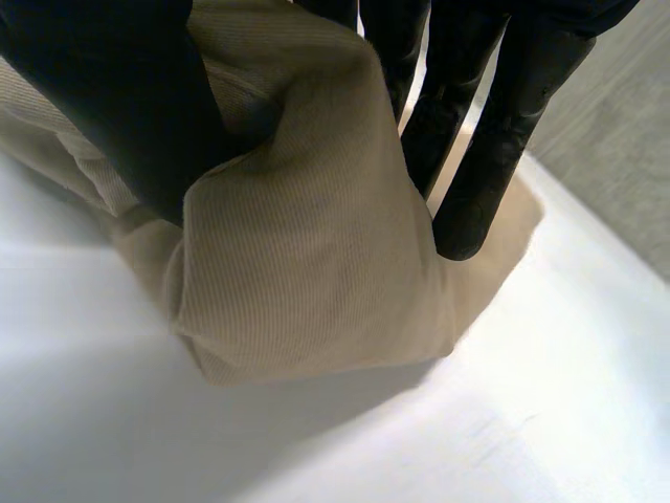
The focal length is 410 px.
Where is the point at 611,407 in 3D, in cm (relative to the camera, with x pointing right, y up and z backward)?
(15.1, -8.5, -22.0)

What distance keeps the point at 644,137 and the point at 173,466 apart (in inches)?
27.28

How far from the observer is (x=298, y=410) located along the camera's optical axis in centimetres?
12.1

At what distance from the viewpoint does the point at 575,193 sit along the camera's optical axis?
62.7 cm

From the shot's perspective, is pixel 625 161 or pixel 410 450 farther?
pixel 625 161

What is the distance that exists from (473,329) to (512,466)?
6.5cm

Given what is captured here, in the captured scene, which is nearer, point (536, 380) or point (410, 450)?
point (410, 450)

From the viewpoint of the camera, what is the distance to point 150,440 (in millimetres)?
97

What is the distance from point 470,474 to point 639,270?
50.2cm

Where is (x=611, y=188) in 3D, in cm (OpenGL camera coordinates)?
(40.7, 8.7, -59.3)

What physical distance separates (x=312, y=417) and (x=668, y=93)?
0.670 meters

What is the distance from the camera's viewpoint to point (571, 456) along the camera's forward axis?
0.561 ft

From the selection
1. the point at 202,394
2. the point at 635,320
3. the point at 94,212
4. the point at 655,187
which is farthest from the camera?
the point at 655,187

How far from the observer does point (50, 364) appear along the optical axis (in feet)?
0.319

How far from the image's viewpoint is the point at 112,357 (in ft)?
0.347

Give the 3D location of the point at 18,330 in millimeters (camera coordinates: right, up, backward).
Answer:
(-76, -20, -99)

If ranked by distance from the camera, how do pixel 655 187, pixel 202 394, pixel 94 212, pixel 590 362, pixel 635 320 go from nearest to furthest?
1. pixel 202 394
2. pixel 94 212
3. pixel 590 362
4. pixel 635 320
5. pixel 655 187

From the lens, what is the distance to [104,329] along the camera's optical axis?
110 millimetres

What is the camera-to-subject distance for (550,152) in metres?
0.650

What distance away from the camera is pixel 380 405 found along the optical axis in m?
0.138

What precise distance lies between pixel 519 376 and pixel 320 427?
116mm

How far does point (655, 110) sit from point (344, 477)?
668 mm

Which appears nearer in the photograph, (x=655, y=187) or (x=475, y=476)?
(x=475, y=476)
